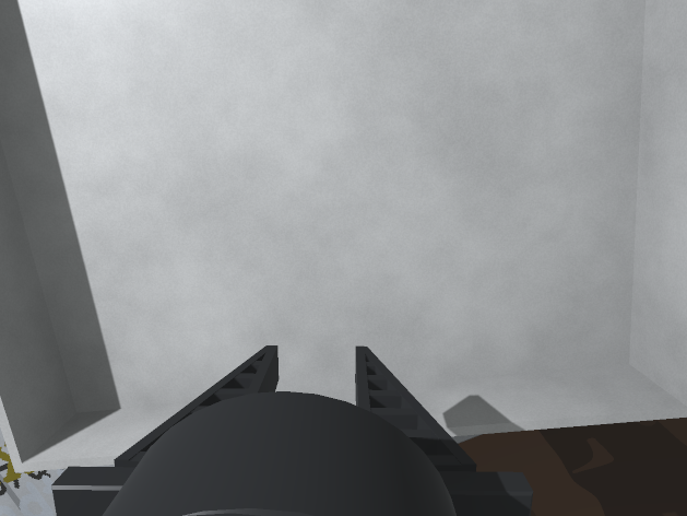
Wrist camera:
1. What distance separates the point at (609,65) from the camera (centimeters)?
17.5 cm
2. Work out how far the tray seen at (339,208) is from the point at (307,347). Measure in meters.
0.069 m
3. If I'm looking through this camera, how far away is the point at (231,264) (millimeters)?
197 mm
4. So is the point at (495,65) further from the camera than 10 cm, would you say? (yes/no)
yes
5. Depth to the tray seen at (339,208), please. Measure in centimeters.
19.1 cm
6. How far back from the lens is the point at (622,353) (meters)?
0.204 m
